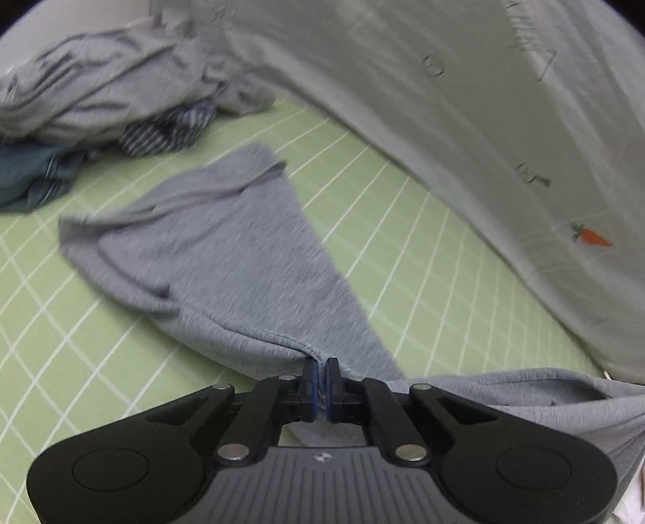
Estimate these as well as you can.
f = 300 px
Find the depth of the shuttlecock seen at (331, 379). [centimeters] This image doesn't seem to have a shuttlecock in it.
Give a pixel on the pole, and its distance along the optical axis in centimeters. I can't see the pole here.
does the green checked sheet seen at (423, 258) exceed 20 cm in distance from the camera yep
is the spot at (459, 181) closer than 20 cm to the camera nope
